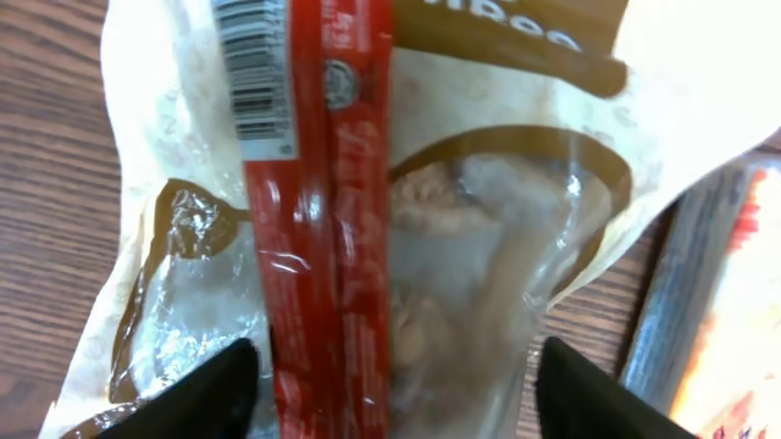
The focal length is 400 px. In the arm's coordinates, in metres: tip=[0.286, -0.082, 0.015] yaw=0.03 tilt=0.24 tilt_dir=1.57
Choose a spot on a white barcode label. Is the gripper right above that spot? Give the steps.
White barcode label: pixel (258, 73)
Where the gripper would land: (388, 360)
Offset right in the picture: about -0.023 m
Offset up in the picture: about 0.064 m
Picture right, in the arm's axes = (cos(yaw), sin(yaw)) = (cos(0.03), sin(0.03)) = (1.000, 0.030)
Picture up, in the arm's axes = (-sin(yaw), cos(yaw)) = (-0.030, 1.000)
Move = offset right * picture right + offset up * picture up = -0.023 * (1.000, 0.030) + 0.064 * (-0.030, 1.000) = (-0.025, 0.063) m
Goal = tip + move = (0.286, -0.082) + (-0.025, 0.063) = (0.261, -0.019) m
Length of the move = sqrt((-0.025)^2 + 0.063^2) = 0.068 m
Lined up (within 0.02 m)? 0.068 >= 0.02, so no
